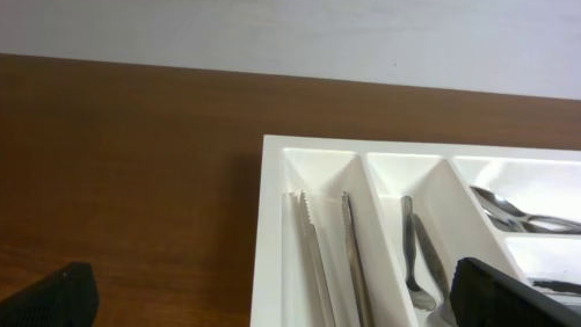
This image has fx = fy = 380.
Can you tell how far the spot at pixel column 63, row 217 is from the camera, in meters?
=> 0.329
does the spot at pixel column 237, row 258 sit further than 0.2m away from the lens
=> Yes
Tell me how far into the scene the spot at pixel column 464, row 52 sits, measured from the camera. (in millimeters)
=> 583
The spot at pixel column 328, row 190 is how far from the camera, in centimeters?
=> 37.1
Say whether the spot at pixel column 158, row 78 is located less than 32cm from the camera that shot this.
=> No
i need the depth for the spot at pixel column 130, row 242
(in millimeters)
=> 312
